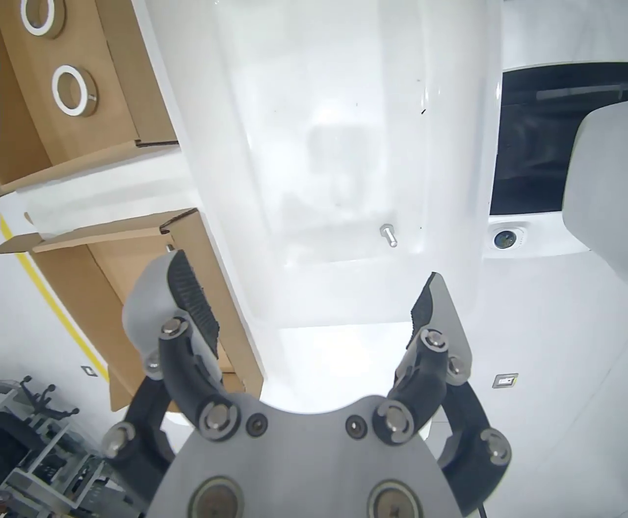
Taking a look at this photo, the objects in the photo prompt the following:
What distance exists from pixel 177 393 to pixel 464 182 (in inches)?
10.96

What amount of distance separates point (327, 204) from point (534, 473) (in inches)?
154.78

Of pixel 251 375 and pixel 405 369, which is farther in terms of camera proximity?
pixel 251 375

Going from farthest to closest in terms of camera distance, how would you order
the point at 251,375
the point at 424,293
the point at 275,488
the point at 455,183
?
the point at 251,375 → the point at 455,183 → the point at 424,293 → the point at 275,488

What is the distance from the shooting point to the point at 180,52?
0.676 feet

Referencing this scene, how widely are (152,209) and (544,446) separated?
347.2 cm

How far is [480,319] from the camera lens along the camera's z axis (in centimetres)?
113.0

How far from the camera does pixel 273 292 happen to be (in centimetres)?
32.3

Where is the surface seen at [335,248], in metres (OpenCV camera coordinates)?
(0.035, -0.016, 0.280)

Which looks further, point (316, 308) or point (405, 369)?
point (316, 308)

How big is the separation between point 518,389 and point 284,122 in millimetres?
2118

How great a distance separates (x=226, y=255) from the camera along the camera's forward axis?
1.004ft

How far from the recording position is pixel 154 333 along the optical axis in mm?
82

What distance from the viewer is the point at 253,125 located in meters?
0.228

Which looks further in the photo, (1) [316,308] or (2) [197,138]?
(1) [316,308]

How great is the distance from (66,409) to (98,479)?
67.51 inches

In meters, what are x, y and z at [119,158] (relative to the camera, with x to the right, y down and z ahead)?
(-0.191, -0.106, 0.230)

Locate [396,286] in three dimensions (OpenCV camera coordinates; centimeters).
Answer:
(11.4, 3.1, 29.3)

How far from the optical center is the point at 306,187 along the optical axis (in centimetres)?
25.0

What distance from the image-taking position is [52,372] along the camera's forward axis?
1956 mm

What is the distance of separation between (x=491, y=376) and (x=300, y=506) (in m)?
1.813

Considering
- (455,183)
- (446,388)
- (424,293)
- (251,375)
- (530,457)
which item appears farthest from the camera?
(530,457)

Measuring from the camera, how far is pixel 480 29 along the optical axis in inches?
6.68
